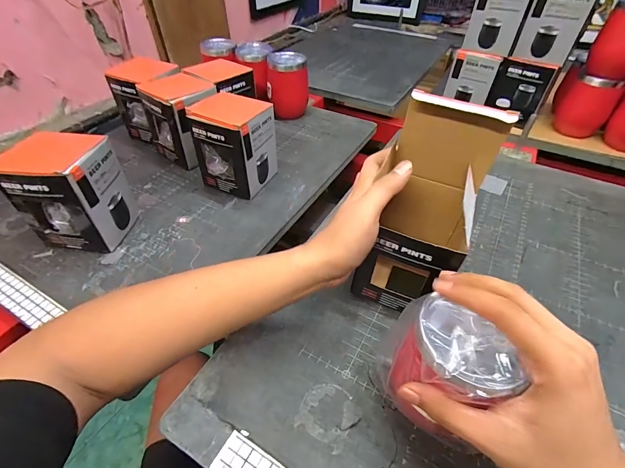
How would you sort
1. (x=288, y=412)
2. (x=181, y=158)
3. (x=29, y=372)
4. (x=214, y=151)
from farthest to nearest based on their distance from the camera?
(x=181, y=158), (x=214, y=151), (x=288, y=412), (x=29, y=372)

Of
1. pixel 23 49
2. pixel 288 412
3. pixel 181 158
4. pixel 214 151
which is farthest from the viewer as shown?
pixel 23 49

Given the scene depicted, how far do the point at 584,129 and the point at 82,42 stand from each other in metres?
1.23

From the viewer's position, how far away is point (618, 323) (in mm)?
367

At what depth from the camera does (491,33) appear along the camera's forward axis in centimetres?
62.6

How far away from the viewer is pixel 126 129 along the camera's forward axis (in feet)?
2.09

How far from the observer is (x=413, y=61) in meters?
1.03

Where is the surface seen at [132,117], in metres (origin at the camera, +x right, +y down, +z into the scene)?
(-0.322, -0.210, 0.592)

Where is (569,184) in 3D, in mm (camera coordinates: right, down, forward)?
(437, -85, 561)

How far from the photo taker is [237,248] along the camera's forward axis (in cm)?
45.1

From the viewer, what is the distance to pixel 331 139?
663mm

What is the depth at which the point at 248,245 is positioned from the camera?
0.45 meters

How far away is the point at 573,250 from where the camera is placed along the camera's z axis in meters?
0.45

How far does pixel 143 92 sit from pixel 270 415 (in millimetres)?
490

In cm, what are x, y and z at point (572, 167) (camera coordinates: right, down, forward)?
(56.5, -14.5, 71.7)

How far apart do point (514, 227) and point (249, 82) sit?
1.631ft

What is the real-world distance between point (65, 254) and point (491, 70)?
79.4cm

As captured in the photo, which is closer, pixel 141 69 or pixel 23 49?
pixel 141 69

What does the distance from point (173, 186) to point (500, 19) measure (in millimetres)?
659

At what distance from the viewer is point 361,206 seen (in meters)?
0.28

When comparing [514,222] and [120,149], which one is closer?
[514,222]

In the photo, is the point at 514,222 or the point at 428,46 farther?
the point at 428,46

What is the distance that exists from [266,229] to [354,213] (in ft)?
0.72
